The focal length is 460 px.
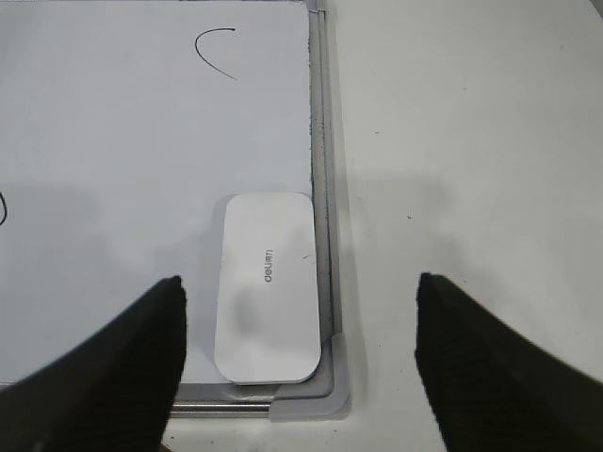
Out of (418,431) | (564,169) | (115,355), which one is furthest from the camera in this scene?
(564,169)

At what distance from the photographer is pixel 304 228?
1.017 ft

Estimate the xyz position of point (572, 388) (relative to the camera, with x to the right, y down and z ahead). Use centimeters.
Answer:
(4.1, 2.7, 7.0)

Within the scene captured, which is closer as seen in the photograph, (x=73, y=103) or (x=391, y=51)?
(x=73, y=103)

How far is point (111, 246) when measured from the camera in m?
0.339

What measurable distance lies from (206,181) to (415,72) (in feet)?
0.792

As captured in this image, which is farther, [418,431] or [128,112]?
[128,112]

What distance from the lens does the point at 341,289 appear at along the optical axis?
32.8 centimetres

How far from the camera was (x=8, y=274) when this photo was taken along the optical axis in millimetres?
324

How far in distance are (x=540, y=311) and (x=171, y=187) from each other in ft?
0.939

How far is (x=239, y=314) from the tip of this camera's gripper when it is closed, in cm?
16.3

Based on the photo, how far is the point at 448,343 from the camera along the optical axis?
0.320ft

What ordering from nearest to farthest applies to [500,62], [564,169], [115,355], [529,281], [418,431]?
[115,355]
[418,431]
[529,281]
[564,169]
[500,62]

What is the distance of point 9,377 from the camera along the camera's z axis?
0.937 ft

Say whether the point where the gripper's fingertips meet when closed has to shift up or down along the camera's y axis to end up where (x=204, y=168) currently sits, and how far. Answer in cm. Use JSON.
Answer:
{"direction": "up", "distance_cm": 5.9}

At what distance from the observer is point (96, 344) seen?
8.6 cm

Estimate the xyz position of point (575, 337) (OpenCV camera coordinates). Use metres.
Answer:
(0.181, 0.086, 0.312)

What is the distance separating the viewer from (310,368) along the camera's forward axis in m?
0.262

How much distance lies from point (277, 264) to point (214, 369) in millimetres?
75

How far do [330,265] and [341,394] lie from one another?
9.1cm

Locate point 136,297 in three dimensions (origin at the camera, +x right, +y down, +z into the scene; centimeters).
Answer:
(-11.4, 6.0, 31.7)

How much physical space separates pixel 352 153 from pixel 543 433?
1.146ft

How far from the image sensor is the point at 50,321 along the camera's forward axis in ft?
1.003

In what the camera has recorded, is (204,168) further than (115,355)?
Yes

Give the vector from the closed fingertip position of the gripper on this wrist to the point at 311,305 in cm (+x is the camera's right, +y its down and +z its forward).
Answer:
(0.6, 3.3, 15.7)

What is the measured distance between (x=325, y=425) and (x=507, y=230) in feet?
0.658

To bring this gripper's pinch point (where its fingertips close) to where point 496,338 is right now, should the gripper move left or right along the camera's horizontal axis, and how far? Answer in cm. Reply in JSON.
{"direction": "right", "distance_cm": 3.7}
